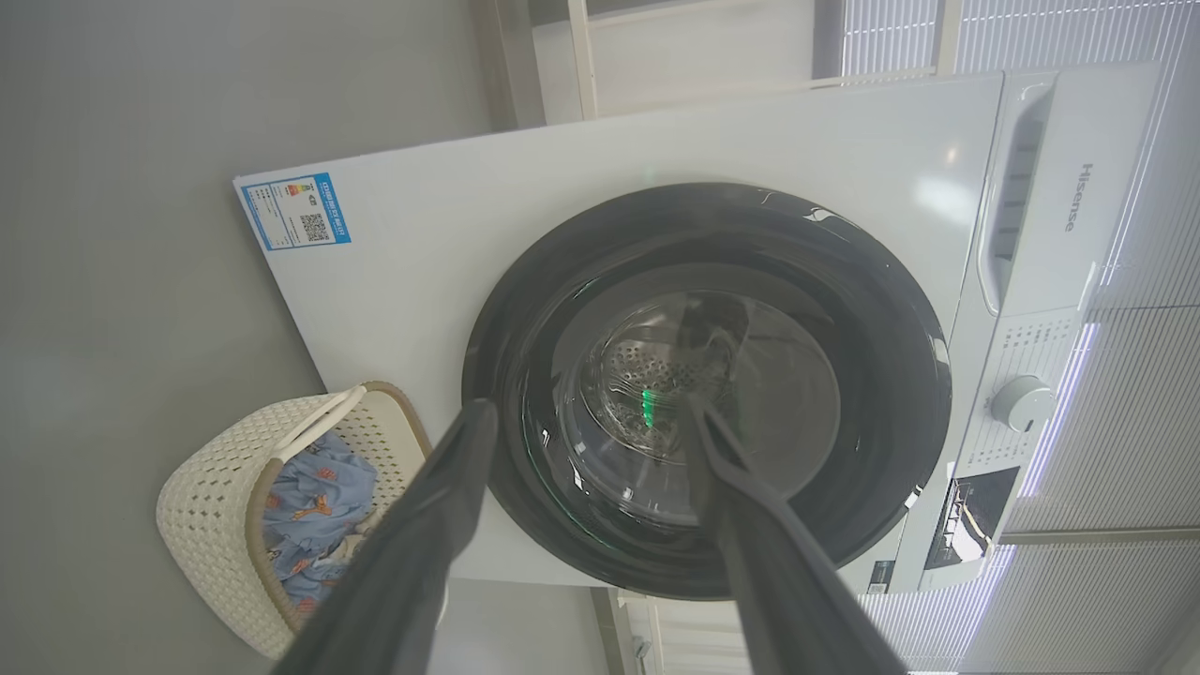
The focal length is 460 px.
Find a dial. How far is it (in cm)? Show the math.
Pixel: (1022, 403)
Endpoints: (1003, 423), (1044, 382)
Size in the image = sqrt((1044 - 1003)^2 + (423 - 382)^2) = 58 px
True size ≈ 5.1 cm
Distance from the camera = focal length * true size / size in the image = 460 * 5.1 / 58 = 40.4 cm
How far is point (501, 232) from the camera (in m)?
0.416
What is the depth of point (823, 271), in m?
0.366
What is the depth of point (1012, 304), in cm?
38.7
